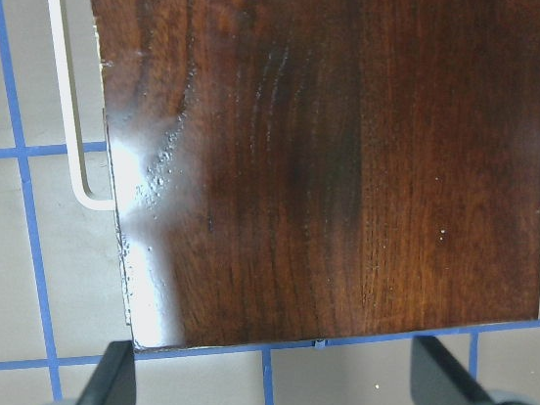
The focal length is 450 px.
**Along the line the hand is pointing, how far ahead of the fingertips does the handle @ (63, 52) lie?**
Roughly 15.6 cm

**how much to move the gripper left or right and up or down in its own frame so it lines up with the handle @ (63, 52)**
12.8 cm left, then 12.9 cm up

